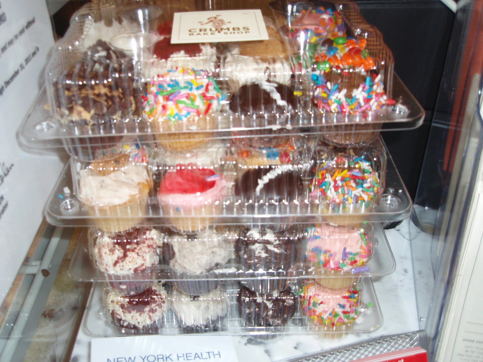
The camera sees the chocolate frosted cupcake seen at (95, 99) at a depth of 19 in.
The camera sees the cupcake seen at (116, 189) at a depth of 21 in.
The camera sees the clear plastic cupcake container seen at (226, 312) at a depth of 24 in.
